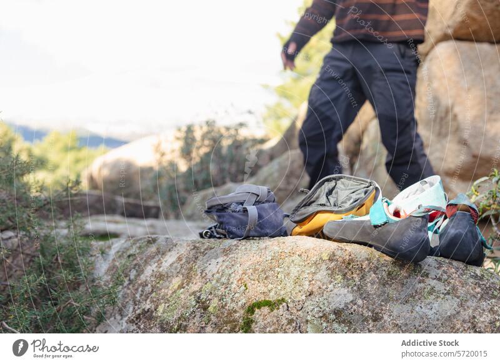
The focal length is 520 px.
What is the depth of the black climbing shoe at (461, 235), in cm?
224.6
